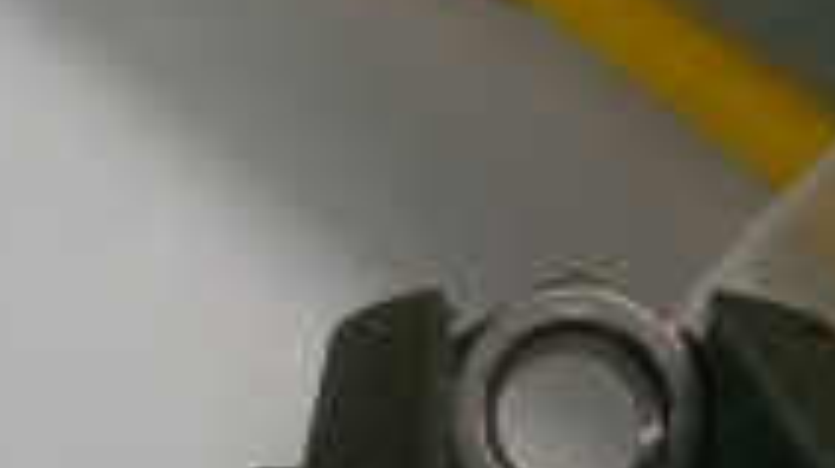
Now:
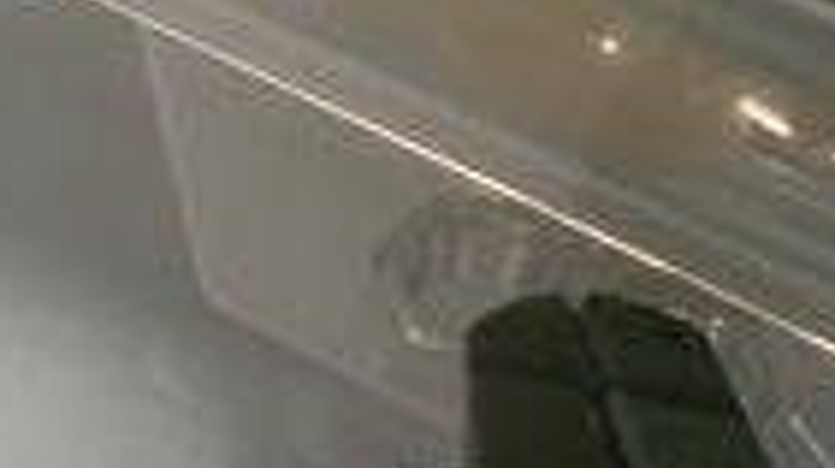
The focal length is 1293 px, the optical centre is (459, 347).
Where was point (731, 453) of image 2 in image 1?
on the gripper
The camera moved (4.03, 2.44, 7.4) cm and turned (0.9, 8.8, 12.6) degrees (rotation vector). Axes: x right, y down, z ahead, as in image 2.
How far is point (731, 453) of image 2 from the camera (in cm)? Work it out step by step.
In image 1: it moves with the camera, so can't triangulate
Depth by eye ≈ 8.6 cm
